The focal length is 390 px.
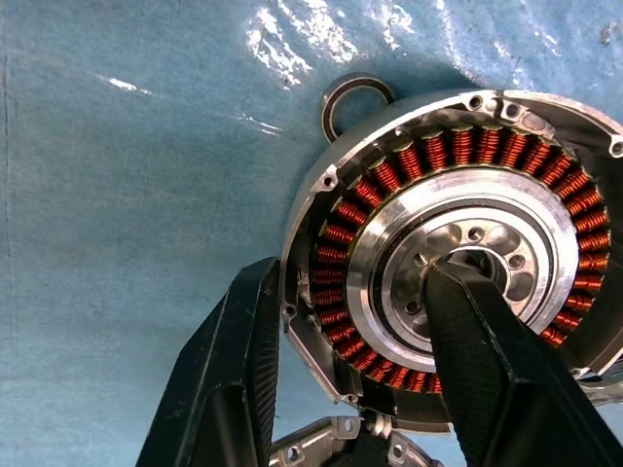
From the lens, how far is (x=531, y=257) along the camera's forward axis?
0.328 ft

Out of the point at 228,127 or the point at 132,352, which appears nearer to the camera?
the point at 228,127

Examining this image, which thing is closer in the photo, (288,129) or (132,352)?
(288,129)

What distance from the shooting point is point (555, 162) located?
94mm

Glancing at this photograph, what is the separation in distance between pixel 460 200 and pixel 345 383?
2.43 inches

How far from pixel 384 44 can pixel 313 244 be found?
0.056 metres

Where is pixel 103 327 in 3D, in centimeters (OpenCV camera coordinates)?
(-7.1, 3.2, 13.2)

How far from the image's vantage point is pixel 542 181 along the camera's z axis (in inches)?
3.80

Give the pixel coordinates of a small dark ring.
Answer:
[356,104]

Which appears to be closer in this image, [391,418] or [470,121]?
[470,121]

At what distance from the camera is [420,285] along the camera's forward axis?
10.2 cm

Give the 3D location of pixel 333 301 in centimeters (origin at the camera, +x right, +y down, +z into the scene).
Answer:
(0.7, 1.8, 10.8)

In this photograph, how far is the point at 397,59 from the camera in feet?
0.336

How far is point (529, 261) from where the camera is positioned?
10.0cm

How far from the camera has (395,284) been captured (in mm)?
102

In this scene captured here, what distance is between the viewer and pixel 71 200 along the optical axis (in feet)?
0.350

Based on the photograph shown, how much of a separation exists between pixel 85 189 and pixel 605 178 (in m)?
0.139

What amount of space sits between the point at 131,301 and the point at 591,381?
145 mm
